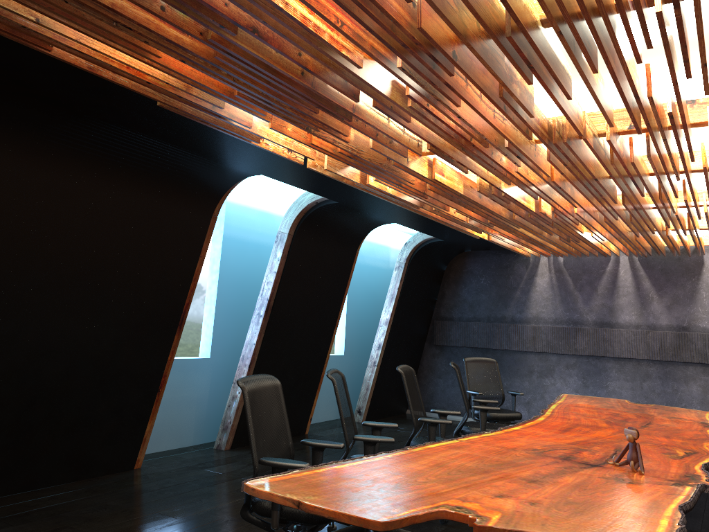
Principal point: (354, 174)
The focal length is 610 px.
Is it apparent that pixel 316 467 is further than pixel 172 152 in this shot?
No

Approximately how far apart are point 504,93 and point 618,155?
1.50 metres

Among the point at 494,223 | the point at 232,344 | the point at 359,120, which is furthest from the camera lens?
the point at 232,344

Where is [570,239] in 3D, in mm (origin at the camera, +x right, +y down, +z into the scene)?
(3078, 919, 8666)

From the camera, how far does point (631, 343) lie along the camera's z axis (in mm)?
9783

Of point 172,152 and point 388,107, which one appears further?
point 172,152

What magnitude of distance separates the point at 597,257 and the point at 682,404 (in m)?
2.52

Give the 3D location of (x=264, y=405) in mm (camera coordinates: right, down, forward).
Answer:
(-571, 1456, 3834)

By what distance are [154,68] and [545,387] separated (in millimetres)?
9121

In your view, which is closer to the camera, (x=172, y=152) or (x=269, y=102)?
(x=269, y=102)

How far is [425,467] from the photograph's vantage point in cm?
342

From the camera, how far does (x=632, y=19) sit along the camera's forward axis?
277cm

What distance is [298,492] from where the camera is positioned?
2790 mm

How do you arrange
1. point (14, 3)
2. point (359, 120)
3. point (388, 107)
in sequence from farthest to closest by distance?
1. point (359, 120)
2. point (388, 107)
3. point (14, 3)

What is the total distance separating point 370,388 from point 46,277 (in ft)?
21.1

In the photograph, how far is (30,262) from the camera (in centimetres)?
499

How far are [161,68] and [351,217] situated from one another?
16.8 feet

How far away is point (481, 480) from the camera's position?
3202mm

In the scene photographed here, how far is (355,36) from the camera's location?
2.95m

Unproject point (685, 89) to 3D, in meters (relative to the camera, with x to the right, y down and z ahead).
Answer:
(2.66, -0.69, 4.89)

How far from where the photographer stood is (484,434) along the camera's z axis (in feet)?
15.2

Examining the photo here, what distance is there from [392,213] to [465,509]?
5.47 metres

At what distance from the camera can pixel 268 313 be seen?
25.0 ft
